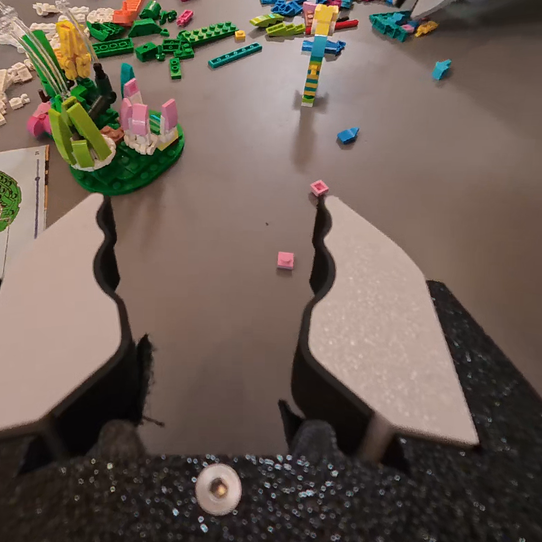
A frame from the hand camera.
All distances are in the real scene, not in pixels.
Measure the point at <399, 354> to the point at <530, 305>, straight line. Reply in plain English.
16.2 cm
For this image, determine the depth of the point at <359, 230>. Reply in plain English.
Maybe 11.1 cm.
Quick one: depth of the point at <530, 305>? Reply in plain English.
About 20.9 cm from the camera.
